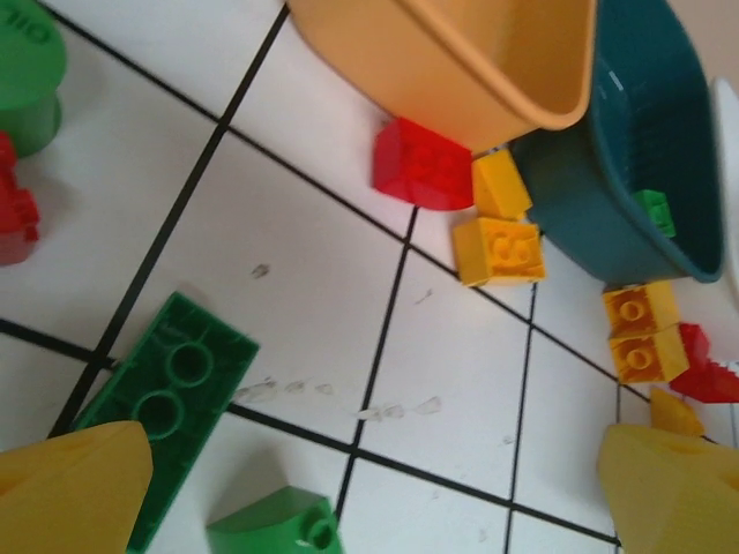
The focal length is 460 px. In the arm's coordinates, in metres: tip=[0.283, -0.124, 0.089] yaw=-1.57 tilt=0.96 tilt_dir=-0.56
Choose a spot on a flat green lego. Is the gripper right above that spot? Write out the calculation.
Flat green lego: at (162, 404)
Where the gripper would land: (228, 436)
Gap right in the picture ≈ -0.027 m
Gap up in the picture ≈ 0.009 m
Picture right, in the arm's axes = (cos(yaw), sin(yaw)) = (cos(-1.57), sin(-1.57)) = (0.001, -1.000)
Picture up, in the arm's axes = (-sin(yaw), cos(yaw)) = (1.000, 0.001)
Move = gap right · picture right + gap up · picture up = -0.027 · (0.001, -1.000) + 0.009 · (1.000, 0.001) = (0.009, 0.027) m
New position = tip + move = (0.283, -0.124) + (0.009, 0.027) = (0.292, -0.097) m
Length of the move = √(0.009² + 0.027²) = 0.028 m
Lined up (within 0.02 m)? 0.028 ≥ 0.02, so no
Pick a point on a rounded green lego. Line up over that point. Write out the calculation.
Rounded green lego: at (277, 531)
Where the gripper would land: (228, 436)
Gap right in the picture ≈ 0.007 m
Gap up in the picture ≈ -0.027 m
Picture right, in the arm's axes = (cos(yaw), sin(yaw)) = (cos(-1.57), sin(-1.57)) = (0.001, -1.000)
Picture up, in the arm's axes = (-sin(yaw), cos(yaw)) = (1.000, 0.001)
Move = gap right · picture right + gap up · picture up = 0.007 · (0.001, -1.000) + (-0.027) · (1.000, 0.001) = (-0.027, -0.007) m
New position = tip + move = (0.283, -0.124) + (-0.027, -0.007) = (0.256, -0.131) m
Length of the move = √((-0.027)² + (-0.007)²) = 0.028 m
Lined up already (within 0.02 m)? 0.028 ≥ 0.02, so no
